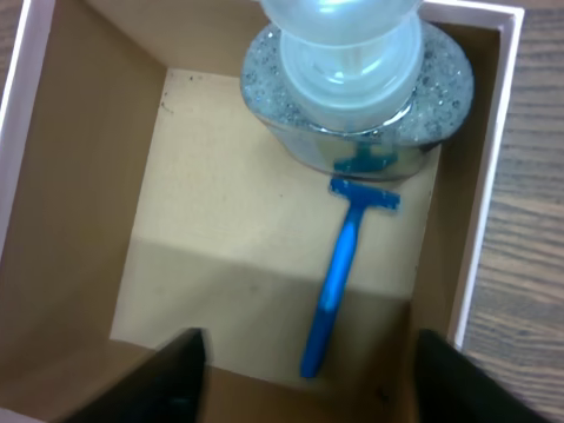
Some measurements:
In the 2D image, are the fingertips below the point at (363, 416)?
No.
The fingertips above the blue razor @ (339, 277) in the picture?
No.
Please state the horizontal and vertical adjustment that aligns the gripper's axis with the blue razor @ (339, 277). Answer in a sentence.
Go 2.0 cm to the right and 5.2 cm down.
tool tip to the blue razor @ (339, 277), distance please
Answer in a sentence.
It measures 12.1 cm.
